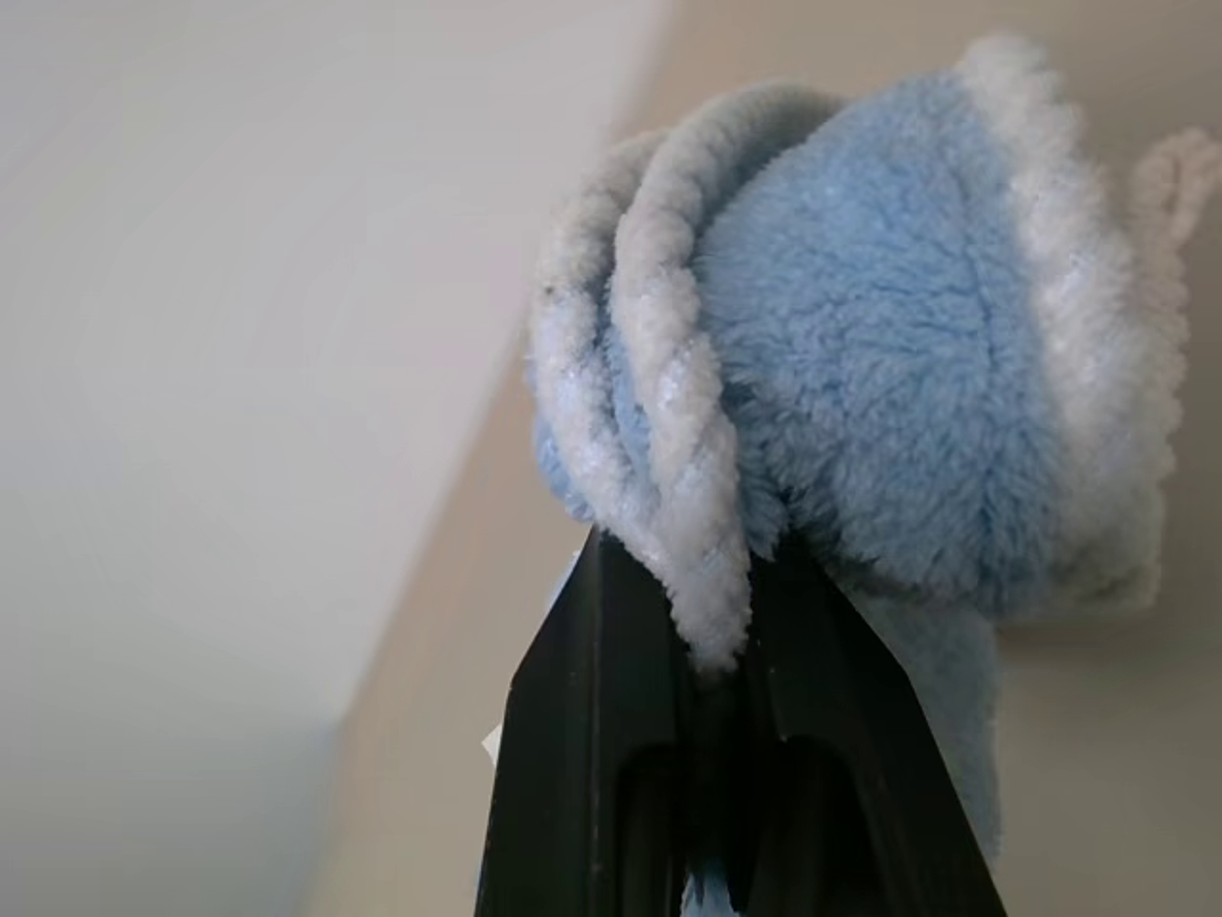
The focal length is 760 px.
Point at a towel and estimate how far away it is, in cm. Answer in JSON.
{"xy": [900, 365], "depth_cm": 6.8}
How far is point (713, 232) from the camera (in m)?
0.08
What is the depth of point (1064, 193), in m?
0.07
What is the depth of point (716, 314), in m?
0.07
